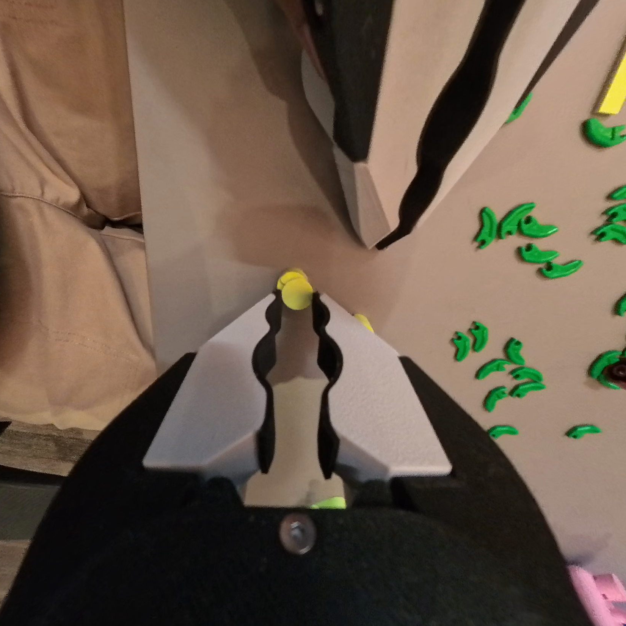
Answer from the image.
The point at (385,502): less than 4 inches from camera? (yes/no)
Yes
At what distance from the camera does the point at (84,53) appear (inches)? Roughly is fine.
About 7 inches.
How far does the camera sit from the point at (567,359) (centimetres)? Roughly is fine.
Roughly 19 centimetres.
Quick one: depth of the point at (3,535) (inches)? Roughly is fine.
I'd estimate 11 inches.
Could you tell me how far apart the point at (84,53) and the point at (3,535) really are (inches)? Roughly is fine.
~17 inches
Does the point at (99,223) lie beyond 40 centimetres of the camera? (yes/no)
No
